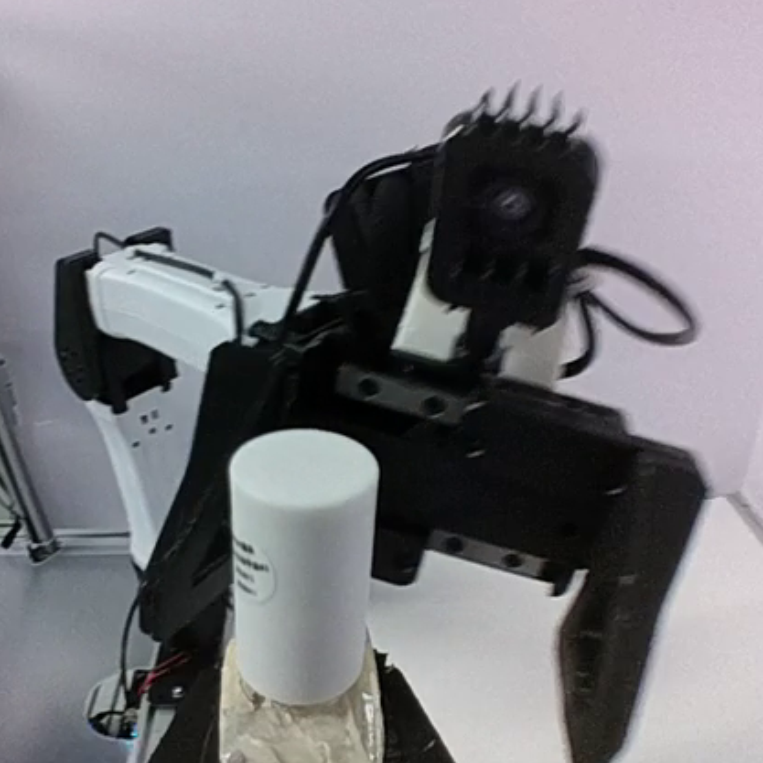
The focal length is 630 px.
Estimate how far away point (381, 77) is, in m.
0.60
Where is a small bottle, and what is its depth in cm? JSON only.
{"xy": [302, 741], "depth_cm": 6.7}
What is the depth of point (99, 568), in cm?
81.1
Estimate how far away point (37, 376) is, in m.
0.75
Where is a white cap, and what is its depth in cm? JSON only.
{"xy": [302, 482], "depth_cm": 6.5}
